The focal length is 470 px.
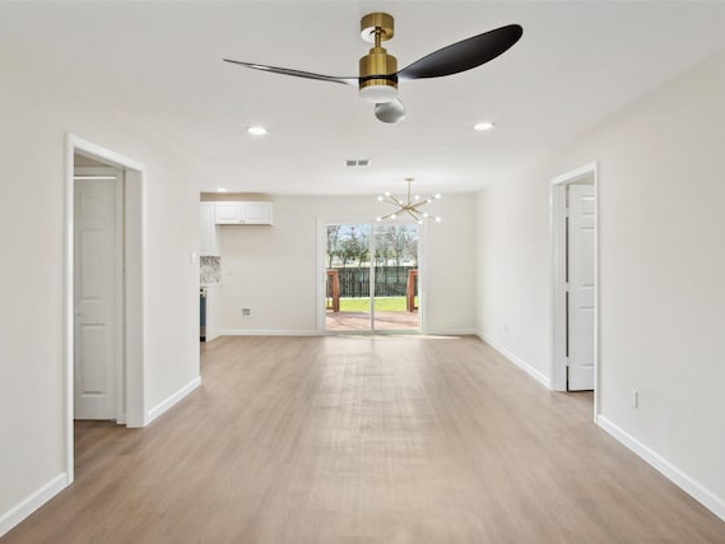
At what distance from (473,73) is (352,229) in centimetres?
557

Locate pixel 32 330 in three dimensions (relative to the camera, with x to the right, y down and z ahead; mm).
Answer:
(-1773, 315, 2576)

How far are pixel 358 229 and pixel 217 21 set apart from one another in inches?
242

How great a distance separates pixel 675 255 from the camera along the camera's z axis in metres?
2.81

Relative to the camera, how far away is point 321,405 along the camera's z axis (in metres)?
4.31

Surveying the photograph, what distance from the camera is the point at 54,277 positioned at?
2750 mm

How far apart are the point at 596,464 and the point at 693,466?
0.55 metres

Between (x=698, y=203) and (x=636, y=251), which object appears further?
(x=636, y=251)

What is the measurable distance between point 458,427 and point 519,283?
102 inches

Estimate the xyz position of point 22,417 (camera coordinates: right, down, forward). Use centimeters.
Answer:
(-177, 76, 250)

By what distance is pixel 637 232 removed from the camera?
3.21m

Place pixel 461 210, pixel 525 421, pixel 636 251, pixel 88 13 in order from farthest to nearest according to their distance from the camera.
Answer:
pixel 461 210 → pixel 525 421 → pixel 636 251 → pixel 88 13

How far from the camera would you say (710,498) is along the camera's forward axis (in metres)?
2.50

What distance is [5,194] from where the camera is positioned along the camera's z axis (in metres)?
2.38

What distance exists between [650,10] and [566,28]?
34 cm

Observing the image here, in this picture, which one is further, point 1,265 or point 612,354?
point 612,354

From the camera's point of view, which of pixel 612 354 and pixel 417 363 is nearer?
pixel 612 354

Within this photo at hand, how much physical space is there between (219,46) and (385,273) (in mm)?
6099

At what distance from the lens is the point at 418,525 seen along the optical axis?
2375 mm

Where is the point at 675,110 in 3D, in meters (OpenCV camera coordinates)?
(1.88, -0.97, 2.79)

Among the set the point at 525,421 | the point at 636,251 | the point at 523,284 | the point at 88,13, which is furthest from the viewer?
the point at 523,284

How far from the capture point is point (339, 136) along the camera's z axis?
13.7 ft

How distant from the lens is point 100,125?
3234 mm
